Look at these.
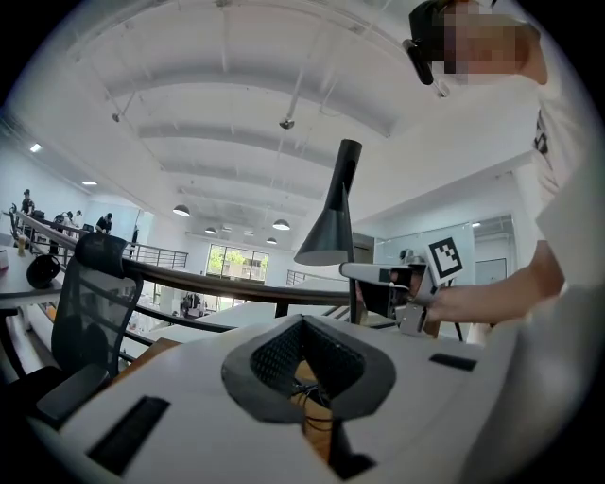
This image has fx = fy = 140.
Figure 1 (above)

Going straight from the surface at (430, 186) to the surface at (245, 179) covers 4.60 m.
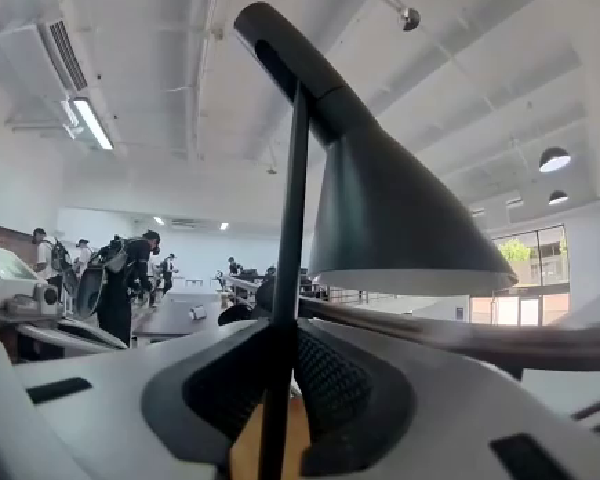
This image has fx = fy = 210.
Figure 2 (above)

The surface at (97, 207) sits 3.24 m from the camera.
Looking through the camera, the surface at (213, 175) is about 4.33 m away.
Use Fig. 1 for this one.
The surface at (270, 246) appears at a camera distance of 6.56 m.
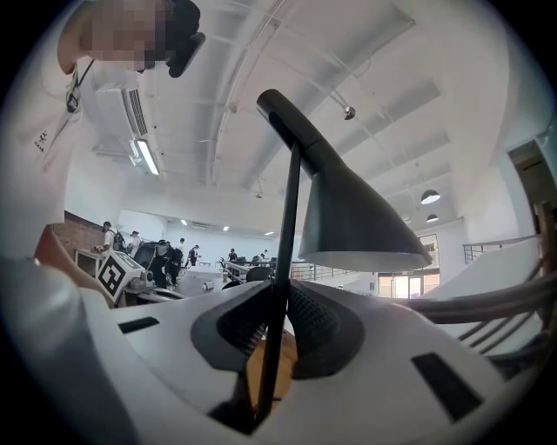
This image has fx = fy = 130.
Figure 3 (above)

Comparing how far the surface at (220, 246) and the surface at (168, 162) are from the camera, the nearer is the surface at (168, 162).
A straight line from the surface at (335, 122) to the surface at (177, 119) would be 3.29 m long.
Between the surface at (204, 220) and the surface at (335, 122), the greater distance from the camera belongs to the surface at (204, 220).
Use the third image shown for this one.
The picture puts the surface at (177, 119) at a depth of 1.85 m.
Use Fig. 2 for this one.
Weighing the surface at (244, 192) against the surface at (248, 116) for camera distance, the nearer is the surface at (248, 116).
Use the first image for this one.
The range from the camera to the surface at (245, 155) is 3.32 m.
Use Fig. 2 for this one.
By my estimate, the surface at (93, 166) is 3.12 m from the camera.
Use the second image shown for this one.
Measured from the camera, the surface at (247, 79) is 2.41 m away.
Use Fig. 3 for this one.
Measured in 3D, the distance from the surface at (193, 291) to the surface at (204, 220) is 3.32 m.
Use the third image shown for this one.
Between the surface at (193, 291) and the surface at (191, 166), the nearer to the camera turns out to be the surface at (193, 291).
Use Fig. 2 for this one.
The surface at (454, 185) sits 5.25 m from the camera.
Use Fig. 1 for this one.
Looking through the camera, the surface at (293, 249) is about 6.71 m away.
